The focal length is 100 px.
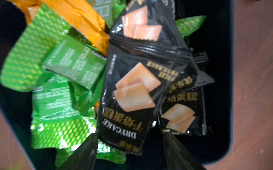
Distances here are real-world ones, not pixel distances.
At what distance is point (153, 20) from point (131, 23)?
1.6 centimetres

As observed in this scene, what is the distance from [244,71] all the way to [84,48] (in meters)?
0.193

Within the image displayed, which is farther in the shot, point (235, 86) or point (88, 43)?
point (235, 86)

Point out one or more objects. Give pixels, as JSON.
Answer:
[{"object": "black packet", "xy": [129, 95]}]

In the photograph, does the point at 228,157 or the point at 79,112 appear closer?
the point at 79,112

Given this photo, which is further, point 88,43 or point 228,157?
point 228,157

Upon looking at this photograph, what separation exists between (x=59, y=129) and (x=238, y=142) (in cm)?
24.7

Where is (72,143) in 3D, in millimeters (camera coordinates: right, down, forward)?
(-68, 59, 101)

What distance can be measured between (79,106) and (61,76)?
0.103ft

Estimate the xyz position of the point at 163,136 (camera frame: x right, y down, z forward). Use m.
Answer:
(0.028, 0.049, 0.101)

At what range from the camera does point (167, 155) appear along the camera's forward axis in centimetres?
9.3

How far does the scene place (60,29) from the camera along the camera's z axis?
0.271ft

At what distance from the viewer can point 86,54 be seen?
85 millimetres

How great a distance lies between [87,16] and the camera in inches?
2.90

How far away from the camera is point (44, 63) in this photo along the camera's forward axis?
0.079 metres

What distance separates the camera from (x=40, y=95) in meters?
0.090

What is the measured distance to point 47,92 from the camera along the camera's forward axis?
3.55 inches

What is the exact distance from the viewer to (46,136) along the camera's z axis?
0.321 ft
